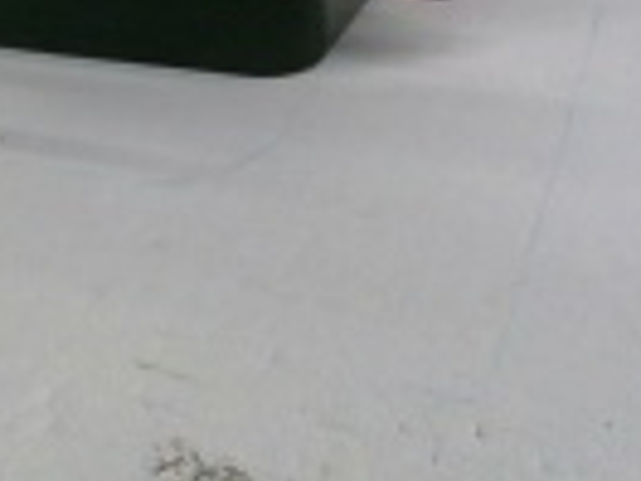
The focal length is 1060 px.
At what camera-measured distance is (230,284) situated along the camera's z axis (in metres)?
0.23

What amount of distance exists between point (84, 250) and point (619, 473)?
0.405ft

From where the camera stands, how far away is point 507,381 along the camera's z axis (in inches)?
8.22

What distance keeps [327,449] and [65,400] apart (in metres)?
0.05

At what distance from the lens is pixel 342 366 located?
211 mm

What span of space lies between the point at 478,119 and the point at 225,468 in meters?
0.14

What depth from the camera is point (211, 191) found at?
0.877 feet

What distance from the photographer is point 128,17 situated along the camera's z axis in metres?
0.32

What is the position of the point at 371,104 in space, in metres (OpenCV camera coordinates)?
(0.013, -0.039, 0.306)

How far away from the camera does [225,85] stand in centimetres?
31.8

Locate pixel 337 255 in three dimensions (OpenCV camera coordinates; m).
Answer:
(0.003, 0.003, 0.244)

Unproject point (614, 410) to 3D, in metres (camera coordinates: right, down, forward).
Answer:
(0.051, 0.030, 0.203)

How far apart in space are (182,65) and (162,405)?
154 millimetres

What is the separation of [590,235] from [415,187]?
0.04m

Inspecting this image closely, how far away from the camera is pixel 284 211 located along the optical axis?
0.849ft

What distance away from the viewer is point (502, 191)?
0.876 feet

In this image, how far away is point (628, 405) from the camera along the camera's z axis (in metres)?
0.20

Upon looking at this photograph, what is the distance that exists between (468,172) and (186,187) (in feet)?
0.23
